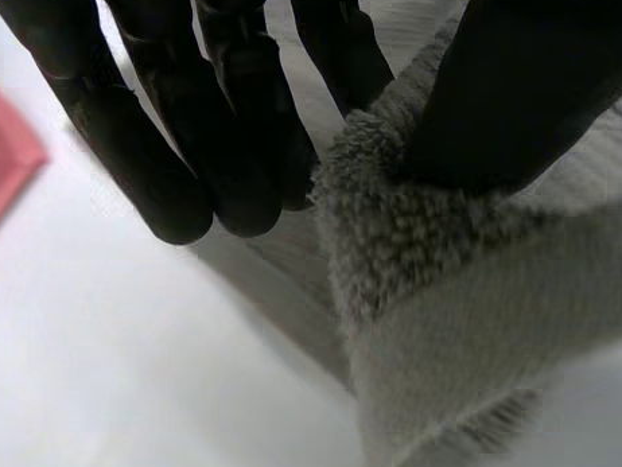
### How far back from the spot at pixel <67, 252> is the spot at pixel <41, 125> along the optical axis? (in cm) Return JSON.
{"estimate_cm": 4.9}

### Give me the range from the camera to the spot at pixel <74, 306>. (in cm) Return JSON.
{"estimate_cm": 26.0}

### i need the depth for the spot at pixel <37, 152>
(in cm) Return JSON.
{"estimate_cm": 30.4}

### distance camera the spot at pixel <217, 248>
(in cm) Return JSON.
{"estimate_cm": 23.1}

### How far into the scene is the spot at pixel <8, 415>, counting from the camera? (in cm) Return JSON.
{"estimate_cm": 25.1}

